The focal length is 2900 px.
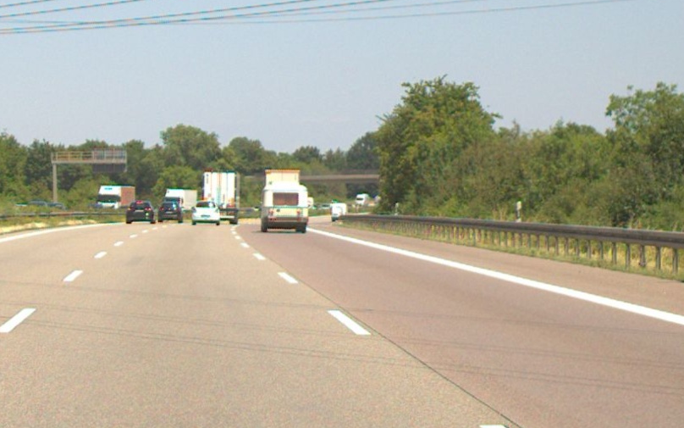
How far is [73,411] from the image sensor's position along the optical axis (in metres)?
19.8

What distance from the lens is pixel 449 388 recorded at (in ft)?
74.2

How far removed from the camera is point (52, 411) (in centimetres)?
1971

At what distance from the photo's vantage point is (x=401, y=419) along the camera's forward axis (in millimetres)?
19645

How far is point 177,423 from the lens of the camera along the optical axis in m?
19.2

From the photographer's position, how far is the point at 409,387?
2270 cm

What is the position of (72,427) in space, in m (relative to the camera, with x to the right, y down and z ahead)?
(-1.74, 1.37, 18.66)

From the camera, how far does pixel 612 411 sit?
20.2 metres

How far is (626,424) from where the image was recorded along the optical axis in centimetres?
1941

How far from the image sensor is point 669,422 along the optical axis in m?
19.3

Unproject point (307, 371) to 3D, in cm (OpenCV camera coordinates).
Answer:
(-29, 133, 2471)

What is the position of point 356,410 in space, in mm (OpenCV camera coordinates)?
(104, 1355, 20208)
